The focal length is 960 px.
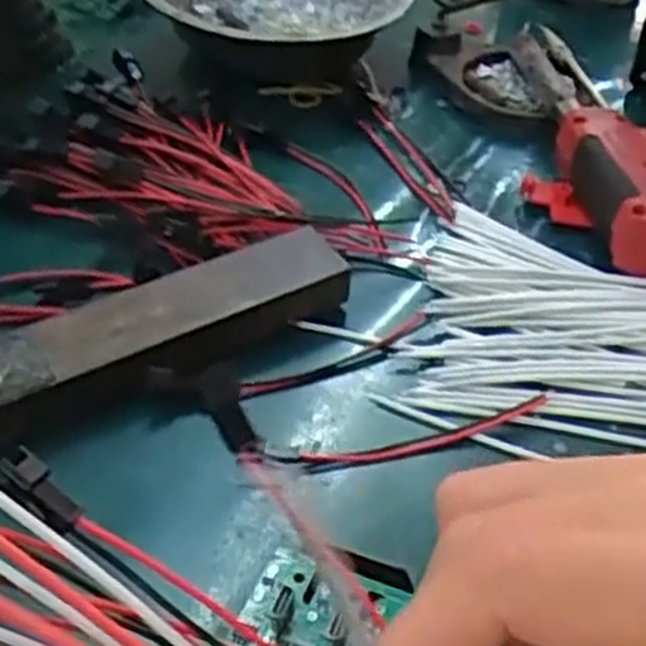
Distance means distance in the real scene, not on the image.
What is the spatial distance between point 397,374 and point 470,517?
0.462 feet

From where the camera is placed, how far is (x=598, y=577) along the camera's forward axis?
6.05 inches

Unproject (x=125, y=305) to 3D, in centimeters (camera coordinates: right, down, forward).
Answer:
(-6.4, -0.6, 31.6)

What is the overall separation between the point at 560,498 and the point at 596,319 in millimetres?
168

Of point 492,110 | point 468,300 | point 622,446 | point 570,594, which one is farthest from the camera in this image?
point 492,110

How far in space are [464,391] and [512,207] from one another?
115 millimetres

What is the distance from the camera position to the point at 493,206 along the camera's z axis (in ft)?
1.322

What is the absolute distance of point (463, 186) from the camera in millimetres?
409

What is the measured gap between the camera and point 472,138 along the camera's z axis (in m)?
0.442

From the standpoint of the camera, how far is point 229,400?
0.201 m

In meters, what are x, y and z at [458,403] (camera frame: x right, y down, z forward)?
(0.044, 0.026, 0.309)

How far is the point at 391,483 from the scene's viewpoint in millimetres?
289

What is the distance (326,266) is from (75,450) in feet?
0.338

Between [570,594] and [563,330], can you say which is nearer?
[570,594]

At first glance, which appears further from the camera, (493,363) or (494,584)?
(493,363)

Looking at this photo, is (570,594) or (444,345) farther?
(444,345)

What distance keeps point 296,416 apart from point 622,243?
14.0 centimetres

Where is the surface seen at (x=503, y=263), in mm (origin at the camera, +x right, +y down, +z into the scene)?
(68, -22, 358)

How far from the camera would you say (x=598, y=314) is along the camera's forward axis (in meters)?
0.337

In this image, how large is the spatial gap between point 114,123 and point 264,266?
11.1 centimetres

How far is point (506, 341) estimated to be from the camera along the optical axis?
0.327 metres

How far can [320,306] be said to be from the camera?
337mm

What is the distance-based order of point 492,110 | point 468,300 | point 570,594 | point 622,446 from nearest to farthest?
point 570,594 → point 622,446 → point 468,300 → point 492,110
